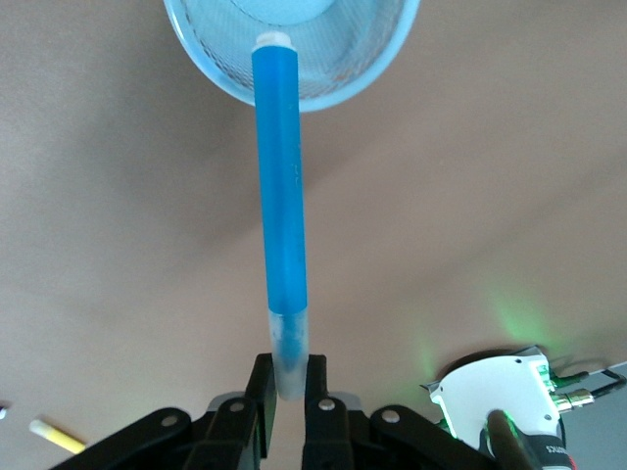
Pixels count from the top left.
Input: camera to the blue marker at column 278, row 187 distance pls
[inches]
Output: 5
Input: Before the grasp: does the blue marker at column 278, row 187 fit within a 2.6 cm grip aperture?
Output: yep
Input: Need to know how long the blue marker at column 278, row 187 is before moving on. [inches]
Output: 5
